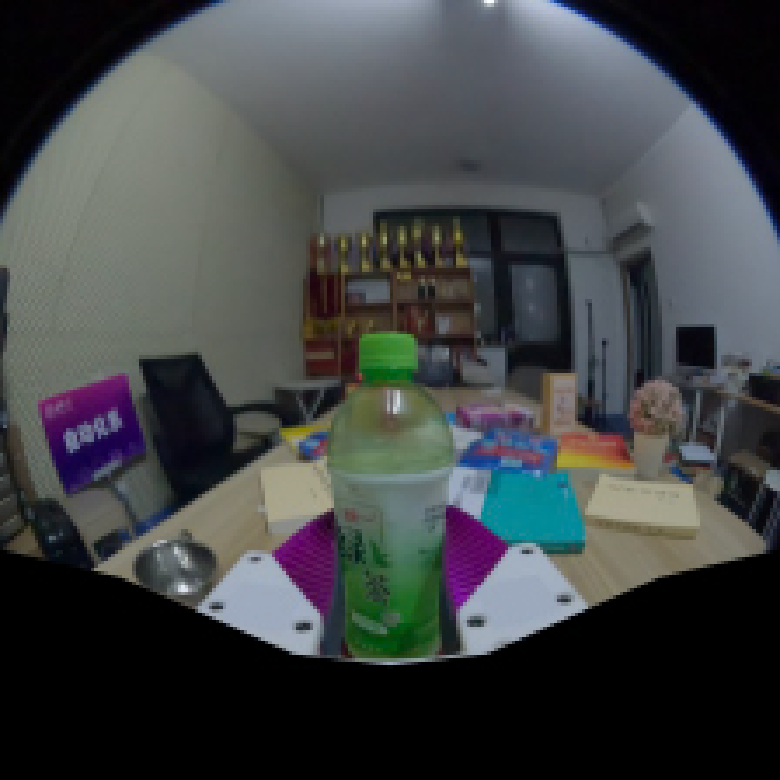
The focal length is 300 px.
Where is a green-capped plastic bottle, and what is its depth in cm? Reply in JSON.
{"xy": [391, 499], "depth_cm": 9.8}
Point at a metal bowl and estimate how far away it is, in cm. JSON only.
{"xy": [172, 562], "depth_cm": 16.4}
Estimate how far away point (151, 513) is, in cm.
112.2
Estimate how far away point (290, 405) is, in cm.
257.5
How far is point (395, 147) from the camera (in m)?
2.289
